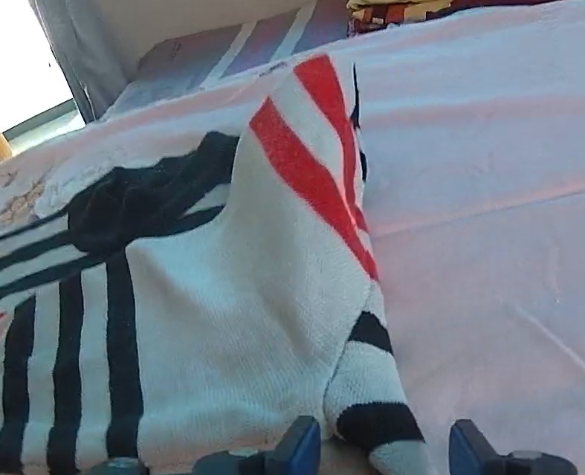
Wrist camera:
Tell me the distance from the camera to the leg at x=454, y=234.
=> No leg in view
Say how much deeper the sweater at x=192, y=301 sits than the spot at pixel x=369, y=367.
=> 6.4 centimeters
